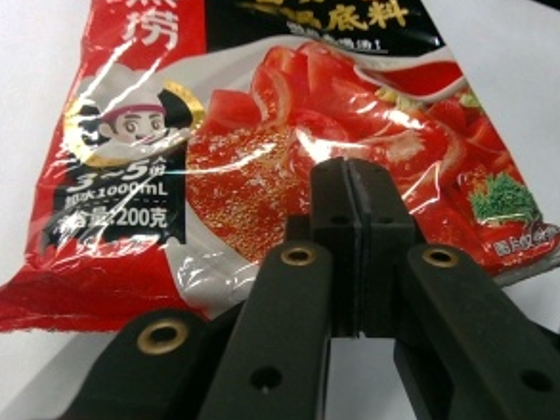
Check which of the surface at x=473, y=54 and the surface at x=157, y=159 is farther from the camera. The surface at x=473, y=54.
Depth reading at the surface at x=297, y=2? ~18cm.
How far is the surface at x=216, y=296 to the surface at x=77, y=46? ~16cm.
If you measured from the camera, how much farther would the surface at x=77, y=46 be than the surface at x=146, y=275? ~10cm.
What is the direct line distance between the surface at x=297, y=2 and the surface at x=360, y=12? ~3cm.
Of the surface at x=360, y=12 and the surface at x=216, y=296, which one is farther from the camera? The surface at x=360, y=12.
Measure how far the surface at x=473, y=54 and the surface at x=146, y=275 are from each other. ~19cm.
